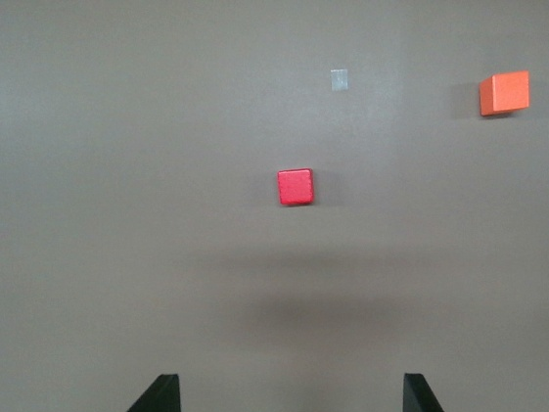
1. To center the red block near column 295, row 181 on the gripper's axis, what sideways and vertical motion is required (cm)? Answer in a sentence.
Move the gripper 2.2 cm left and 11.2 cm up.
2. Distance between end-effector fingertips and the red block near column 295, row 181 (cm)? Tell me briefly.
About 42.4 cm.
